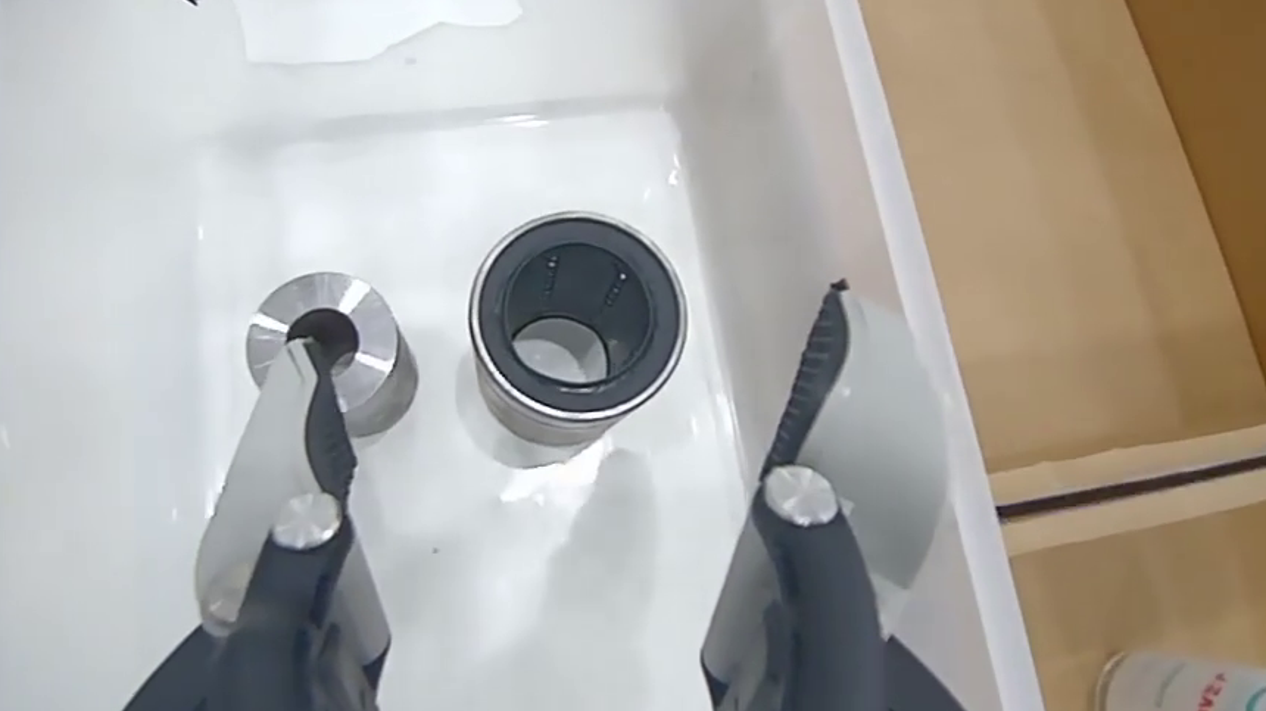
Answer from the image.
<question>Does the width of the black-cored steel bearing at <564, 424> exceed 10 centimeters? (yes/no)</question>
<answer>no</answer>
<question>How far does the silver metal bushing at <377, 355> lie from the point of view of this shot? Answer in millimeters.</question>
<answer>roughly 177 millimeters</answer>
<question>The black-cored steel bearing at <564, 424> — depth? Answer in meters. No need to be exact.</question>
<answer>roughly 0.17 meters</answer>
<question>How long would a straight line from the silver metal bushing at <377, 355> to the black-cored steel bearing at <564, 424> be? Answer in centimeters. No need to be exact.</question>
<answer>roughly 5 centimeters</answer>
